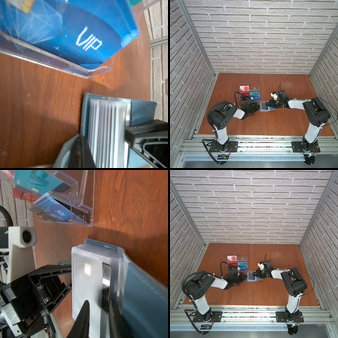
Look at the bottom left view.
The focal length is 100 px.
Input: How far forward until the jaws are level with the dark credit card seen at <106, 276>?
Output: I'd say 0.007m.
